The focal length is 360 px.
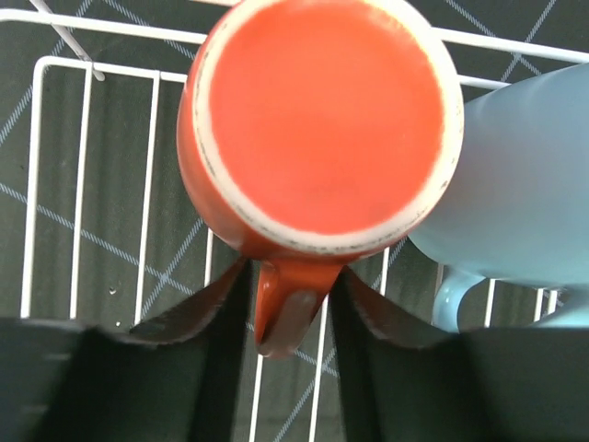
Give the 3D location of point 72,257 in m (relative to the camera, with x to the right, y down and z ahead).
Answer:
(-0.116, 0.019, 0.186)

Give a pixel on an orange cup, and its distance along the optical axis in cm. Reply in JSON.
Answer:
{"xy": [322, 121], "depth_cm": 8.1}

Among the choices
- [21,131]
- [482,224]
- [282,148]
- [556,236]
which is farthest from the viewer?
[21,131]

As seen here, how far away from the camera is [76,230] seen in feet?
0.592

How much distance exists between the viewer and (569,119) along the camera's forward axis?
0.311 feet

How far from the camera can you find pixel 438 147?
0.272 feet

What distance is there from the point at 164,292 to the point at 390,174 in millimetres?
153

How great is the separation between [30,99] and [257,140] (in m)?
0.164

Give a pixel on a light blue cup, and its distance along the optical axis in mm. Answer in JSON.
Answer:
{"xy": [525, 184], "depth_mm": 103}

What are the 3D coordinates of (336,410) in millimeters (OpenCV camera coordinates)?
(24, 112, 212)

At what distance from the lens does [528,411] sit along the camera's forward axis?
30mm

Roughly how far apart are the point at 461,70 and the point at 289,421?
0.743ft

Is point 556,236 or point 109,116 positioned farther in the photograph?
point 109,116

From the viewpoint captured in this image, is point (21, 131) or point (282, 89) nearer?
point (282, 89)

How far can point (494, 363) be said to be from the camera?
3.5 centimetres

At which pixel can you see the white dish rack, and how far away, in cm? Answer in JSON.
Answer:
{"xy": [93, 24], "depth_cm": 13.1}

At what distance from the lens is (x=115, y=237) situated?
0.188 meters

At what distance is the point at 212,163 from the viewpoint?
2.96 inches

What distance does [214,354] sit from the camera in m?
0.083
